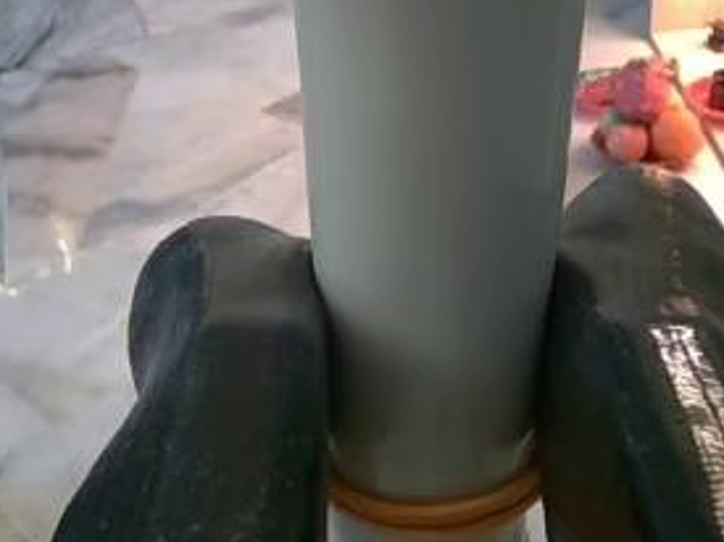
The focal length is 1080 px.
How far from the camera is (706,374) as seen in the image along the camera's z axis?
0.073 metres

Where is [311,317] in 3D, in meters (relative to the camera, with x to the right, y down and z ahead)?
(-0.004, 0.003, 0.082)

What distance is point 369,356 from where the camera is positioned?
0.281ft

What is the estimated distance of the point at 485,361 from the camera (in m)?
0.086

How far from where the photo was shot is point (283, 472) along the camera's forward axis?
0.210ft

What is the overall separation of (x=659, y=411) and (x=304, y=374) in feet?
0.078

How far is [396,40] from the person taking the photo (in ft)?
0.232

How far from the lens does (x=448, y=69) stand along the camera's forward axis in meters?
0.072

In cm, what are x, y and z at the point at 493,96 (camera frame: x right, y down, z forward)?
(0.9, -1.2, 7.4)

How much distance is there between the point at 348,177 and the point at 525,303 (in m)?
0.018

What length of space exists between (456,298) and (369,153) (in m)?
0.013

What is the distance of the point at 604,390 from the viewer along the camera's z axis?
0.075 m

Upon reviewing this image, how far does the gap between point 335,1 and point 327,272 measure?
0.077 feet

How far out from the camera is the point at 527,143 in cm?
7.9

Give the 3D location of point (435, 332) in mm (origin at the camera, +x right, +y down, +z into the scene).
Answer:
(6, 5, 83)

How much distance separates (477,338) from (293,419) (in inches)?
0.82

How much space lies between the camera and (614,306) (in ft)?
0.266
